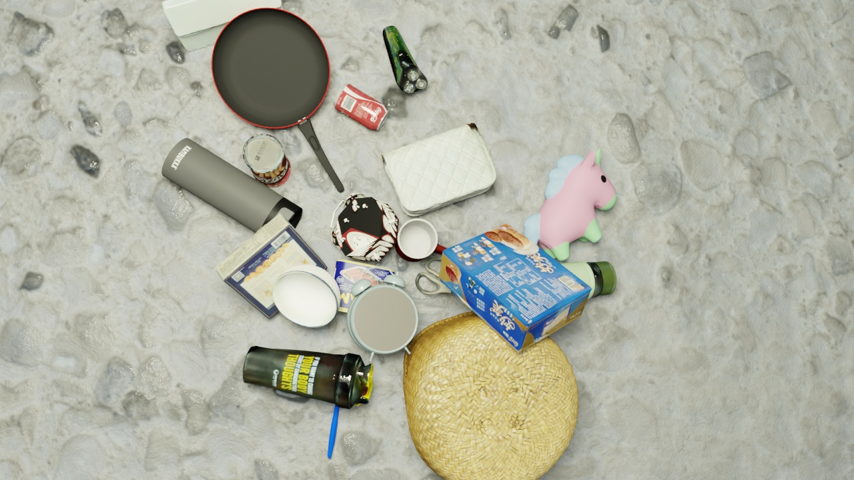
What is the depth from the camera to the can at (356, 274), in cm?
112.3
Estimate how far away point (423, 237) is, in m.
1.095
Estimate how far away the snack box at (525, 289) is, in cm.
102.4
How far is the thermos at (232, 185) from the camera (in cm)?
110.1
